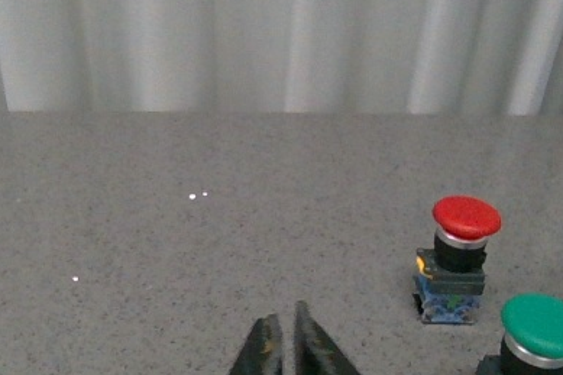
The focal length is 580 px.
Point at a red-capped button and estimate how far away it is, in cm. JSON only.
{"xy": [469, 219], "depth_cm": 32.8}
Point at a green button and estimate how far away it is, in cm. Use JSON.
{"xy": [543, 322], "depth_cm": 25.6}
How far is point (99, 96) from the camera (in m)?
0.67
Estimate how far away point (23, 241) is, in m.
0.44
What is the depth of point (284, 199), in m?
0.49
